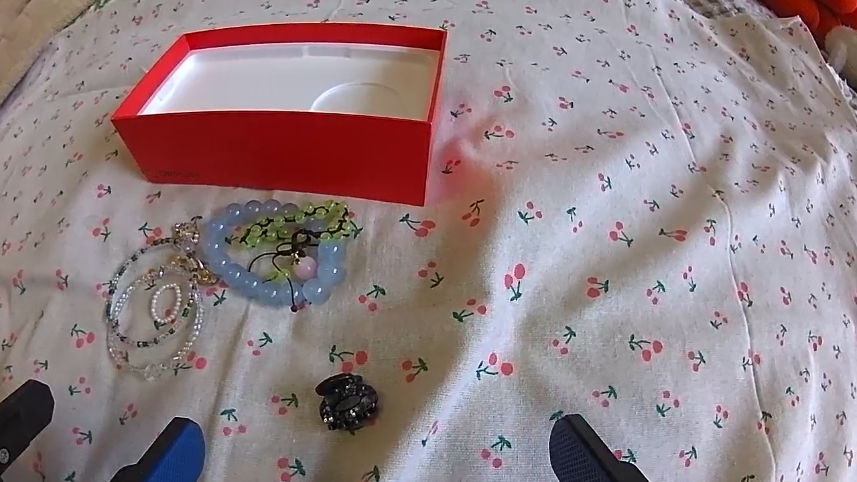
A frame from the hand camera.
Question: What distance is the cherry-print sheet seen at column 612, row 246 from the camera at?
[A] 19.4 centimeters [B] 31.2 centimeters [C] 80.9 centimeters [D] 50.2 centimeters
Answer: [A] 19.4 centimeters

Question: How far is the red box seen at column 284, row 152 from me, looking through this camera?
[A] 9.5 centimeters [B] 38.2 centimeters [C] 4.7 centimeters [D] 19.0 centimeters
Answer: [D] 19.0 centimeters

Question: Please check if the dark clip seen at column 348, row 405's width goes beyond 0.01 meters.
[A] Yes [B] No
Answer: [A] Yes

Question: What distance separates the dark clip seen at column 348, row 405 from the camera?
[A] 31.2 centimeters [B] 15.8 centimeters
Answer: [B] 15.8 centimeters

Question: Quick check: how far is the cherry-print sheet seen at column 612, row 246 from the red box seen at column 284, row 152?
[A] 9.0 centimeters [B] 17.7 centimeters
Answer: [B] 17.7 centimeters

